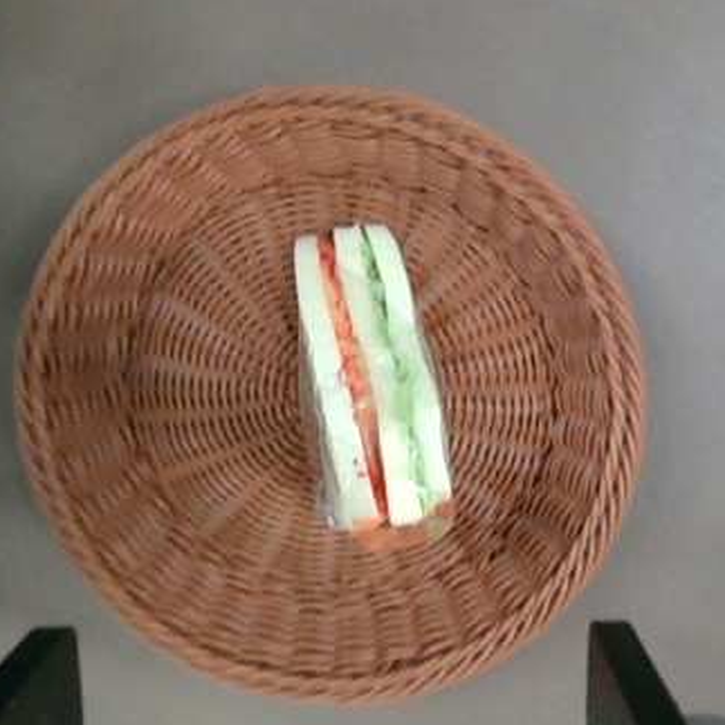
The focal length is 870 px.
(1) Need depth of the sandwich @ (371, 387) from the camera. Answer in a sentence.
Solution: Relative to the camera, the sandwich @ (371, 387) sits at a depth of 360 mm.
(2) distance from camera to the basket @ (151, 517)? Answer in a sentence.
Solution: The picture puts the basket @ (151, 517) at a depth of 450 mm.
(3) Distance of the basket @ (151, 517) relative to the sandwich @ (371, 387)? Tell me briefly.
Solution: Straight-line distance, the sandwich @ (371, 387) to the basket @ (151, 517): 167 mm.
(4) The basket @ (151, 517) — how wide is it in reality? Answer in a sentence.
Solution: The breadth of the basket @ (151, 517) is about 287 mm.
